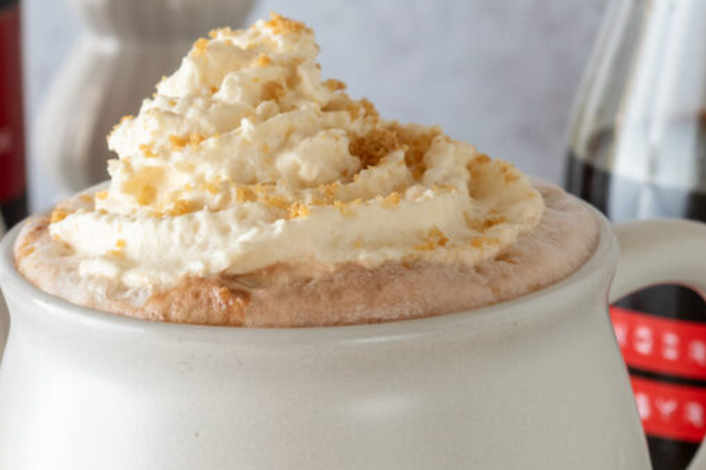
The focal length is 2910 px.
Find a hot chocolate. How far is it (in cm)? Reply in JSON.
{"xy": [296, 203], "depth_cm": 40.5}
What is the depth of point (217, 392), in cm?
39.8
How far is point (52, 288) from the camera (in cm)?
41.3
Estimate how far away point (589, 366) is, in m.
0.421
